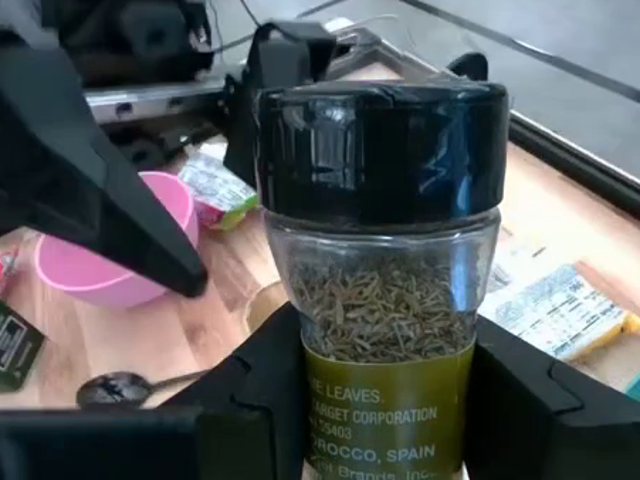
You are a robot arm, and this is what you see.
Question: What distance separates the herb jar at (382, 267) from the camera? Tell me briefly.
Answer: Its depth is about 2.6 in.

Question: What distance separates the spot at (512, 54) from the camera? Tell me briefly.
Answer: Its depth is about 87.7 in.

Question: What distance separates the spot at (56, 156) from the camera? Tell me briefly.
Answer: Its depth is about 4.9 in.

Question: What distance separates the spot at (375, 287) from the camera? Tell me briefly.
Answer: Its depth is about 2.6 in.

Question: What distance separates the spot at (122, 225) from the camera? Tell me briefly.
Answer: Its depth is about 5.0 in.

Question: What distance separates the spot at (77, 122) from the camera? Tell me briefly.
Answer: Its depth is about 5.1 in.

